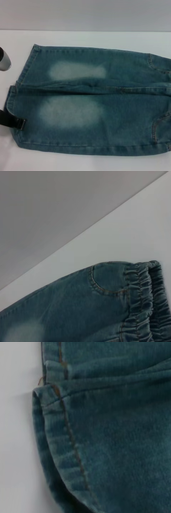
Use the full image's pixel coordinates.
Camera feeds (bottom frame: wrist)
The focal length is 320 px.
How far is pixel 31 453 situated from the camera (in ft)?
0.808

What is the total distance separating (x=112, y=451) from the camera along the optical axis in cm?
24.0

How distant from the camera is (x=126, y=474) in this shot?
23.5cm

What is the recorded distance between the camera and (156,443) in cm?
24.1

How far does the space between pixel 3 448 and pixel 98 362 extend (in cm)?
9.9

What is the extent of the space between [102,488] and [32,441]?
64 mm

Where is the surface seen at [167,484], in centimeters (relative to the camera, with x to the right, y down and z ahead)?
(5.8, 4.1, 23.2)

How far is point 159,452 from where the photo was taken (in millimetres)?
239

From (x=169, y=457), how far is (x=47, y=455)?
90mm

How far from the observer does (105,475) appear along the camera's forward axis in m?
0.235

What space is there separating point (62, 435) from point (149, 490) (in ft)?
0.243

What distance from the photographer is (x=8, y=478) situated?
0.241 metres

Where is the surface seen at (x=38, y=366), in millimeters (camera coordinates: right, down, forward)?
(-39, -50, 268)

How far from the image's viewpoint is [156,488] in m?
0.231
